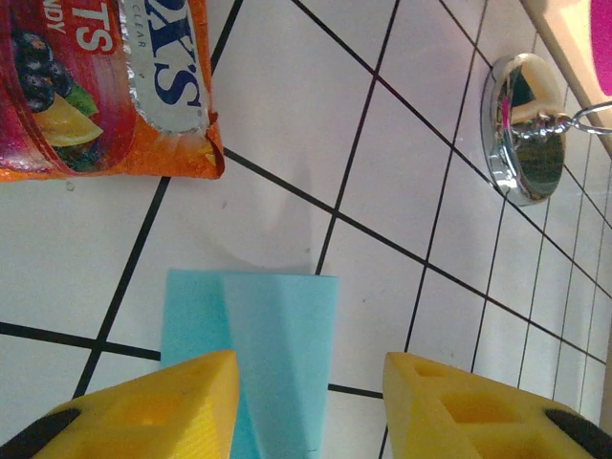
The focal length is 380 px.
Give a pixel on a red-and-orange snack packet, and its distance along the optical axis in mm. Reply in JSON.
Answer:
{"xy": [97, 86], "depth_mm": 126}

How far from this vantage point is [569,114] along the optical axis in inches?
18.52

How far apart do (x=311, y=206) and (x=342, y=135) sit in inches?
2.01

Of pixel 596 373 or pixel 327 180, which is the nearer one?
pixel 327 180

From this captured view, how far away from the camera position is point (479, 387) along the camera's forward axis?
7.2 cm

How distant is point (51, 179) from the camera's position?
0.143 m

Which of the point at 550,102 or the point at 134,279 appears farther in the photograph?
the point at 550,102

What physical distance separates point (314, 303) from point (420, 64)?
0.196 m

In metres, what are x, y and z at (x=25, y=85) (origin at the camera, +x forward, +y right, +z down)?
(0.115, -0.085, -0.045)

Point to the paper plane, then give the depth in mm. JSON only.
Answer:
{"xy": [278, 343], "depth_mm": 207}

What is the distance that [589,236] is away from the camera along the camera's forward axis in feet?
1.699

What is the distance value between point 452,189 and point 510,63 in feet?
0.458

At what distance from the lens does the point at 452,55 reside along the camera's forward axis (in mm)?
308

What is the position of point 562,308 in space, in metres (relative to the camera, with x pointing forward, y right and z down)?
(0.461, 0.318, 0.094)

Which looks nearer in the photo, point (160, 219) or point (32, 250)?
point (32, 250)

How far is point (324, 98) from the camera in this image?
22.5cm

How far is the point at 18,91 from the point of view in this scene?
11.4cm

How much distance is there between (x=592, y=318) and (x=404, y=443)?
0.601 meters

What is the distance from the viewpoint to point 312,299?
8.69 inches
